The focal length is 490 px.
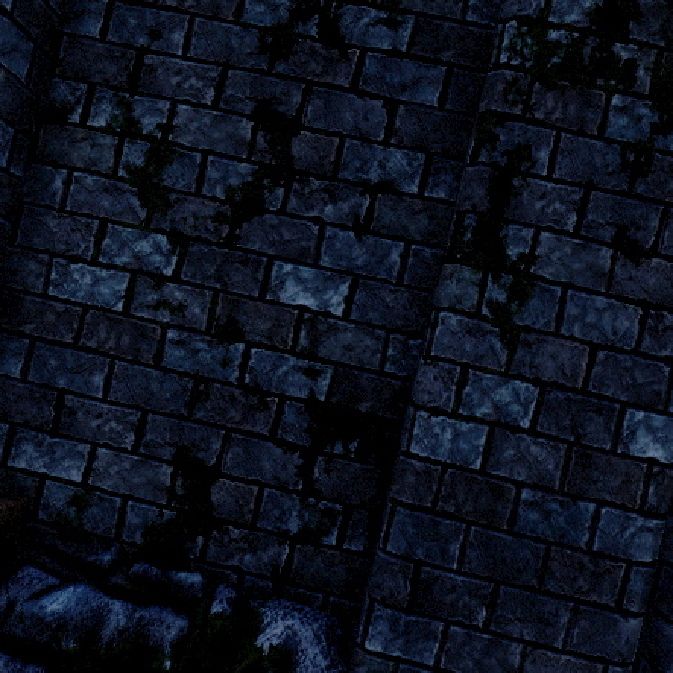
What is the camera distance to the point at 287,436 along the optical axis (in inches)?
81.8

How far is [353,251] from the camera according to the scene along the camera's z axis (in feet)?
7.05

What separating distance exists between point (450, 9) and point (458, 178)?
73 cm

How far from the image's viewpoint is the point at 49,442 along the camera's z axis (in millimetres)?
2183

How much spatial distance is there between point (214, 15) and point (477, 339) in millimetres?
1843

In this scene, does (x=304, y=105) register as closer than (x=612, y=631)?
No

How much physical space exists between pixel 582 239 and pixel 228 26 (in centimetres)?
178

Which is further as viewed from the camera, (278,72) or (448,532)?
(278,72)

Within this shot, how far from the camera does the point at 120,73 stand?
7.73 ft

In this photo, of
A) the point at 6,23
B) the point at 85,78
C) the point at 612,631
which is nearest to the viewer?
the point at 612,631

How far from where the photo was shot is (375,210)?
2160mm

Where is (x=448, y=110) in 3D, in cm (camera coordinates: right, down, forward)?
(49, -96, 218)

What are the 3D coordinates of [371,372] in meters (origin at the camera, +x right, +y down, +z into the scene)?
(0.16, 0.17, 2.07)

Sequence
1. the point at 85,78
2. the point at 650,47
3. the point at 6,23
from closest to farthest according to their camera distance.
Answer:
1. the point at 650,47
2. the point at 6,23
3. the point at 85,78

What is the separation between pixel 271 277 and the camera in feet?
7.12

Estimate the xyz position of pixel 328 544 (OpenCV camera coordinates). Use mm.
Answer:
(-29, 899, 2003)

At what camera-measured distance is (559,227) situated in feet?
5.85

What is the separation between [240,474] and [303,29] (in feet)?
6.41

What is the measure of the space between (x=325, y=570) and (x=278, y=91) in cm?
208

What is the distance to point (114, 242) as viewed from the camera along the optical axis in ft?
7.43

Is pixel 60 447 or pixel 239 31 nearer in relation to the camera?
pixel 60 447

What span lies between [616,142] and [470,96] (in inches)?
26.1

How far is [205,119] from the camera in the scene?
7.51 feet
